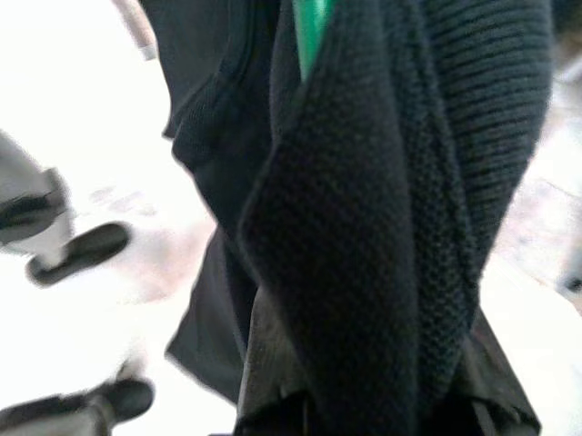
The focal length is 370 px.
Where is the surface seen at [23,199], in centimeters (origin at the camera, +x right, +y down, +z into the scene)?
(-29.2, -1.6, 38.7)

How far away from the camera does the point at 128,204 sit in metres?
0.740

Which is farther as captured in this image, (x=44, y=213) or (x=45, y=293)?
(x=45, y=293)

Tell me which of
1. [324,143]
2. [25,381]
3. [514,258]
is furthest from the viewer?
[514,258]

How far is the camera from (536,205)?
0.946 m

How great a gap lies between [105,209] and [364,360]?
29.62 inches

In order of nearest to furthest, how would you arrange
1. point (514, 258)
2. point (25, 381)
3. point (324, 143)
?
point (324, 143) < point (25, 381) < point (514, 258)

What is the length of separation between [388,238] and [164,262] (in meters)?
0.708

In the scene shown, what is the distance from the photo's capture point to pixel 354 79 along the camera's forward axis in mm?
60

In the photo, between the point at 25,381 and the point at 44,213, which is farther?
the point at 25,381

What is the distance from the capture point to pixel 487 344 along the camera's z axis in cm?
7.2

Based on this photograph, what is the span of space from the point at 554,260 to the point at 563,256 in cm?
3.3

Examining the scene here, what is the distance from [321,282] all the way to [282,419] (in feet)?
0.090

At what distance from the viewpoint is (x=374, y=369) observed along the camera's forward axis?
62 mm

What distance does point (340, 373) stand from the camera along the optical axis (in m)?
0.063

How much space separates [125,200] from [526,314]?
3.011 feet

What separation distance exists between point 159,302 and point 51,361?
0.193 m

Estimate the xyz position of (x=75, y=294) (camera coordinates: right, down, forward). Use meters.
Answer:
(-0.394, 0.145, 0.648)

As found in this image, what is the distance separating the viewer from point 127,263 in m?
0.681

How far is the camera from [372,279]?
6.1 cm

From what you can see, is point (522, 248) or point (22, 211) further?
point (522, 248)

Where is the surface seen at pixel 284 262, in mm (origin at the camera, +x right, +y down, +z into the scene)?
(-2, 8, 63)

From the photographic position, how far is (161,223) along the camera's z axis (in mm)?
741
